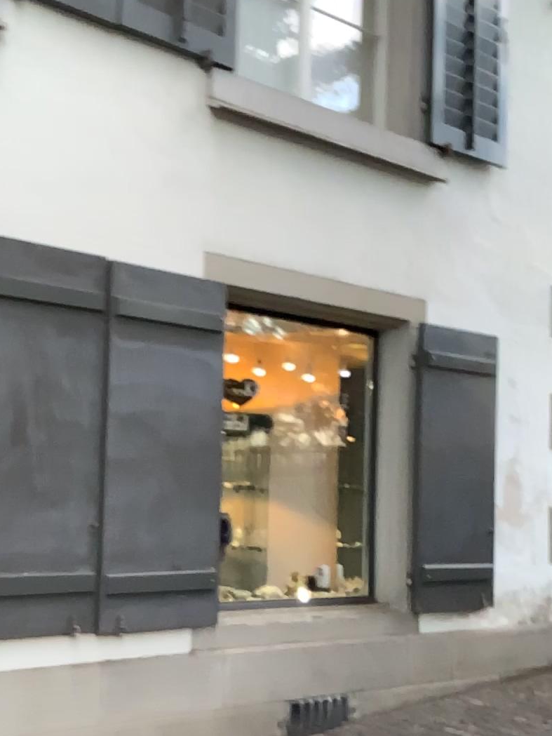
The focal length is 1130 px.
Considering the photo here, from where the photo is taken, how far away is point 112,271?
438 centimetres

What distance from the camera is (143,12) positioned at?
4.57 m

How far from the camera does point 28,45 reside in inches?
167

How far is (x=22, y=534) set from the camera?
13.2ft

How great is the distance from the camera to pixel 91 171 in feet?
14.4

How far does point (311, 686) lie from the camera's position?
16.2ft

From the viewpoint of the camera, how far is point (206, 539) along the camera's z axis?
467cm

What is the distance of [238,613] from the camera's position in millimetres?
4942

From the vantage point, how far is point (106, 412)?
14.2ft
